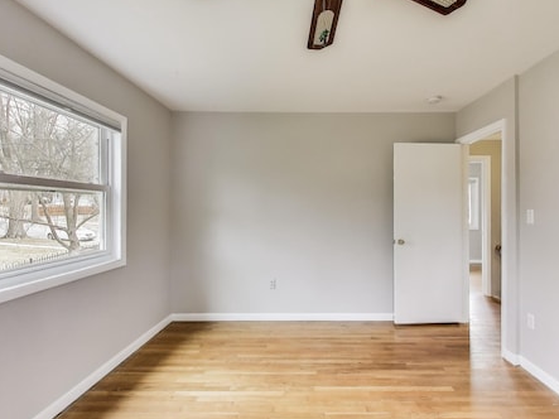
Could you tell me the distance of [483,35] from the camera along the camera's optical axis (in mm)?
1910

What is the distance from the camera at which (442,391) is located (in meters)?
2.08

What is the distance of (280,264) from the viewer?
11.9 ft

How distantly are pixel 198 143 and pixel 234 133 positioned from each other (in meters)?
0.41

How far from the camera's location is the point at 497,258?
4316 mm

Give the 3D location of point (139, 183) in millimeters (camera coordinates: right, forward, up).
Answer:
(-1277, 3142, 234)

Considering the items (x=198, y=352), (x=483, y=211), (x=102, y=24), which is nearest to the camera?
(x=102, y=24)

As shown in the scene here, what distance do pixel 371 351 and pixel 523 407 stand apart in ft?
3.75

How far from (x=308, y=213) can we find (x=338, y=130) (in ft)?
3.27

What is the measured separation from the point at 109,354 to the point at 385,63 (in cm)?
305

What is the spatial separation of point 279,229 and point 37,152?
7.19ft

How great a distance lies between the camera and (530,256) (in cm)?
226

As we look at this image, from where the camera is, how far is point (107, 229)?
2786mm

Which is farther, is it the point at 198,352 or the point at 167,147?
the point at 167,147

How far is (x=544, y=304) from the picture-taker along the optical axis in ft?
6.95

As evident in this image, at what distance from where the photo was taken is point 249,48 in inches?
87.3

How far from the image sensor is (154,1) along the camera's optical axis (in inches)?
70.1

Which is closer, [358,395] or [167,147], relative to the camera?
[358,395]

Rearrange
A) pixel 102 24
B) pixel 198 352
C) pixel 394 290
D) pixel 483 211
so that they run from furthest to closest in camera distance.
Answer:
pixel 483 211, pixel 394 290, pixel 198 352, pixel 102 24

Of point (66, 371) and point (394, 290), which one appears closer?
point (66, 371)

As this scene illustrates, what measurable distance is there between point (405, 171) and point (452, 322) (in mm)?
1727

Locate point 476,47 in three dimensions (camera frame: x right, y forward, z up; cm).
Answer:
(132, 205, 108)

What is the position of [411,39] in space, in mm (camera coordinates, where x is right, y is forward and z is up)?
(859, 2003, 1083)
